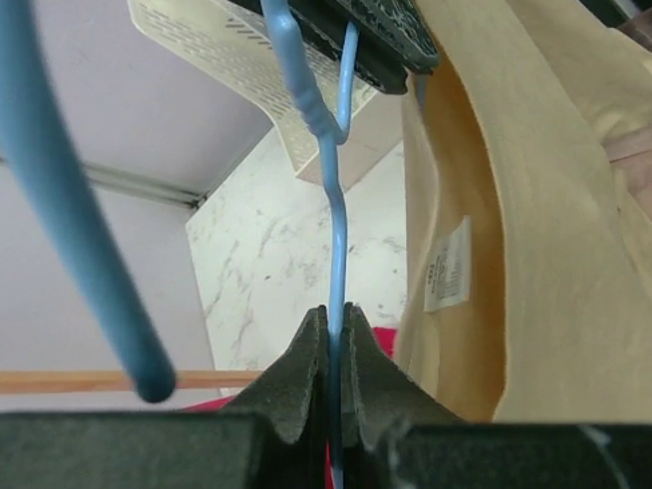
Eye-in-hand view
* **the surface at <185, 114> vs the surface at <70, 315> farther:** surface at <185, 114>
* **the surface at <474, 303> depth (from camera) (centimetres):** 18.1
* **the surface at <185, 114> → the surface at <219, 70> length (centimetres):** 21.5
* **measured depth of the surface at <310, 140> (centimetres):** 73.8
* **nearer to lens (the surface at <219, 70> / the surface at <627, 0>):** surface at <627, 0>
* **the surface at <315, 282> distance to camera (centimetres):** 73.4
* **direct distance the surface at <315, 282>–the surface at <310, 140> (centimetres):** 19.8
